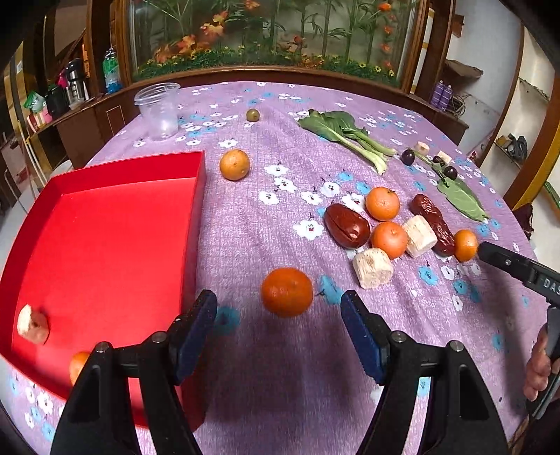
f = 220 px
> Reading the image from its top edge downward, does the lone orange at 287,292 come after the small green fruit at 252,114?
yes
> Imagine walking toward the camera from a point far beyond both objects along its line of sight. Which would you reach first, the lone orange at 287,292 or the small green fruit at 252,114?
the small green fruit
